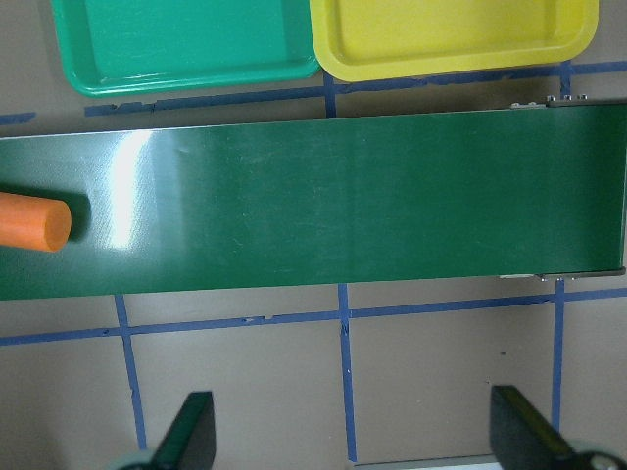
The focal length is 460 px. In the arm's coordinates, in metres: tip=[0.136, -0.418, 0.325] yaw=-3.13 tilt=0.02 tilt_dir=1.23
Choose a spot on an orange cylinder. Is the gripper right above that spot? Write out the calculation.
Orange cylinder: pixel (33, 222)
Going straight down, the gripper lands at: (331, 260)
Error right in the image ~ -0.255 m
Error up in the image ~ 0.044 m
Image right, in the arm's axes = (cos(yaw), sin(yaw)) = (cos(-3.13), sin(-3.13)) = (-1.000, -0.012)
Image up, in the arm's axes = (-sin(yaw), cos(yaw)) = (0.012, -1.000)
Move = error right * image right + error up * image up = -0.255 * (-1.000, -0.012) + 0.044 * (0.012, -1.000) = (0.256, -0.041) m
Goal = tip + move = (0.136, -0.418) + (0.256, -0.041) = (0.392, -0.459) m
Length of the move = sqrt(0.256**2 + (-0.041)**2) = 0.259 m
Lined up (within 0.02 m)? 0.259 >= 0.02, so no
